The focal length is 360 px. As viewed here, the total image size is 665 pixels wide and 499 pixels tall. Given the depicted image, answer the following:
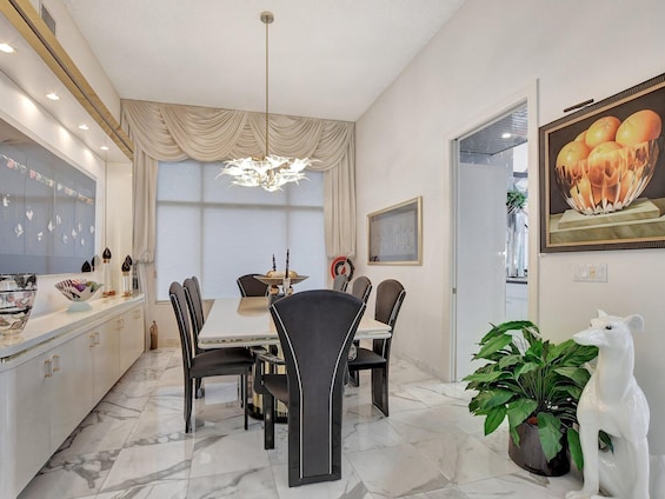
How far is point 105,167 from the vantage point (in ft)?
13.0

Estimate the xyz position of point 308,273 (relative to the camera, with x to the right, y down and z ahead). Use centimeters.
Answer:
(-36, 36, 531)

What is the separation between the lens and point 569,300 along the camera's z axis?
2206mm

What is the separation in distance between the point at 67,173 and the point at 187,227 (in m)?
1.92

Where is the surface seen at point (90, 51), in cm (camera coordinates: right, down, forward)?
(-242, -198, 348)

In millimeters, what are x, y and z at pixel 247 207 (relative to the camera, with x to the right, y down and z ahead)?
(-1207, -592, 5043)

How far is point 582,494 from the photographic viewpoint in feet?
5.47

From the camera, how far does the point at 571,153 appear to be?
215 centimetres

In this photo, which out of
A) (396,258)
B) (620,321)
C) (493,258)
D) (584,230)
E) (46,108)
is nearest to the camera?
(620,321)

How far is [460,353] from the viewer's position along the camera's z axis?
333 centimetres

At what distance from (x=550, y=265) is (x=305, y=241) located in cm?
347

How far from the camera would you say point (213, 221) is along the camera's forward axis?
4.91 m

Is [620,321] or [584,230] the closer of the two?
[620,321]

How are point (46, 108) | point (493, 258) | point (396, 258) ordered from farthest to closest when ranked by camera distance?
point (396, 258)
point (493, 258)
point (46, 108)

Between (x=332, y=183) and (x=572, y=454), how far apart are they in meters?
4.22

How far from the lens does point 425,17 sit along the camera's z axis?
3229 millimetres

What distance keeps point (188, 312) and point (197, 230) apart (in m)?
2.60

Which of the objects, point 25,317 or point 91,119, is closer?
point 25,317

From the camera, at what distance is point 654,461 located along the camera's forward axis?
5.25 feet

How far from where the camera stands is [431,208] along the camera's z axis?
11.7 ft

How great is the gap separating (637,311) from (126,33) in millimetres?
4385

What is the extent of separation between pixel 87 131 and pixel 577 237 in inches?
153

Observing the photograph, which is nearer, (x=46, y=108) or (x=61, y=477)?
(x=61, y=477)
